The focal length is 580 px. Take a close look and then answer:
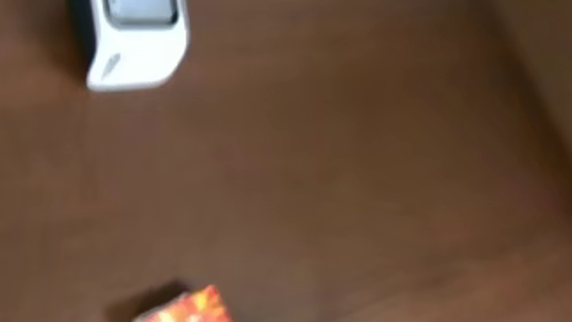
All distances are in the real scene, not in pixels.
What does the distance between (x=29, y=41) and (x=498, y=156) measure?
0.644 m

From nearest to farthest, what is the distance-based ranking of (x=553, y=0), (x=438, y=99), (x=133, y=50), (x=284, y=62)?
(x=133, y=50) < (x=284, y=62) < (x=438, y=99) < (x=553, y=0)

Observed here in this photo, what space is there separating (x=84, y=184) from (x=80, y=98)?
3.28 inches

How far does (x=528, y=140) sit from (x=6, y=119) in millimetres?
752

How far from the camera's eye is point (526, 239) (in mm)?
818

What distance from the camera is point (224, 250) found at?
0.523 m

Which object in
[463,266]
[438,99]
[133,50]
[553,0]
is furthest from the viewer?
[553,0]

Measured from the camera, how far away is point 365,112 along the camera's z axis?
72.3 cm

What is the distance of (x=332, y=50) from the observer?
0.732 meters

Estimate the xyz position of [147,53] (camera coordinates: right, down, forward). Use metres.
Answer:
(-0.119, -0.093, 0.486)

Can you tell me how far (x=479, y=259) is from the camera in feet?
2.433

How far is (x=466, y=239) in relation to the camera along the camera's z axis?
741mm

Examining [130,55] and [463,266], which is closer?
[130,55]

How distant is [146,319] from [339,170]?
30.2 cm

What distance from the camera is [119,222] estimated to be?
47.1 cm

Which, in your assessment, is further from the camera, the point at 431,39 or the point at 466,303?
the point at 431,39

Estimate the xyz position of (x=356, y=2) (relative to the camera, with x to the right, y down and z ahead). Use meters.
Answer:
(0.089, -0.211, 0.802)

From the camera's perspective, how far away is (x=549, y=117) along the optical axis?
99.2cm

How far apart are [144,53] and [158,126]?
3.03 inches

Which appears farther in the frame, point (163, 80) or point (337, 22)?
point (337, 22)

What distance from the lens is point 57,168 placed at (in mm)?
455

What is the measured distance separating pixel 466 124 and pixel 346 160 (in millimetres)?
250

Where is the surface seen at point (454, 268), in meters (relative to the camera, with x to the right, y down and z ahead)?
(0.189, 0.124, 0.707)
